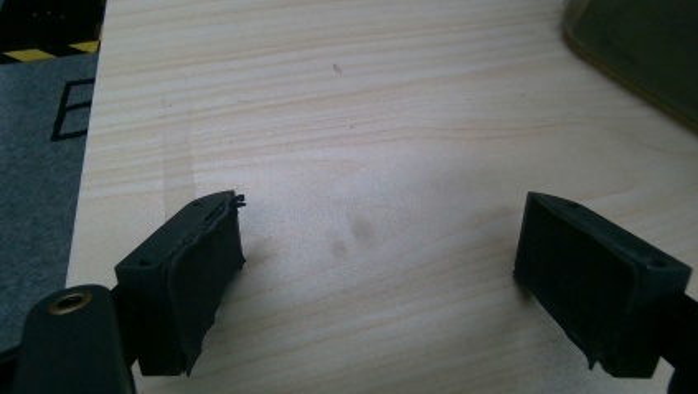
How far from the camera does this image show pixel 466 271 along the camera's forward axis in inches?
3.99

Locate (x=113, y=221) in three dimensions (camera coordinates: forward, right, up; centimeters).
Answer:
(10.8, -7.2, -0.8)

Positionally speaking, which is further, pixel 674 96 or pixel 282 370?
pixel 674 96

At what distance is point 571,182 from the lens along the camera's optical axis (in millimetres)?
115

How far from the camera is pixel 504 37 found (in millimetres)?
148

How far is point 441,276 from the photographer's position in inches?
3.96

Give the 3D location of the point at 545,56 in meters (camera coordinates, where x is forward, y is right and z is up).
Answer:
(0.143, 0.079, 0.056)

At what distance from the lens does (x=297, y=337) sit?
93 mm

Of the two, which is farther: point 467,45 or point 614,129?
point 467,45

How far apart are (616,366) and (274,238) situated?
8.4cm

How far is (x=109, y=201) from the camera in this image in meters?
0.112

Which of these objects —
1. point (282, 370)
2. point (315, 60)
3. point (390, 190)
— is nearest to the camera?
point (282, 370)

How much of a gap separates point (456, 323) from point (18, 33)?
4.687ft

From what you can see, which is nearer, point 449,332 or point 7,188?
point 449,332

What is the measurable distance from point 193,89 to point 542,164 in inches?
4.99

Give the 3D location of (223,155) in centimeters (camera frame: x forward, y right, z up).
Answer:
(12.0, -4.2, 1.4)

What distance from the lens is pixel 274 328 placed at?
0.308 feet

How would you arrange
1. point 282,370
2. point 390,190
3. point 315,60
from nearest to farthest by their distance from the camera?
point 282,370 → point 390,190 → point 315,60

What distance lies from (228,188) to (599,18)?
16.4 cm

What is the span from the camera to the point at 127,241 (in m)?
0.105

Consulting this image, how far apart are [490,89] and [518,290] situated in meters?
0.076

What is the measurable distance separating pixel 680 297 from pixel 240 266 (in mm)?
94

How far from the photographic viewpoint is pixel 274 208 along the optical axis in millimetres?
111
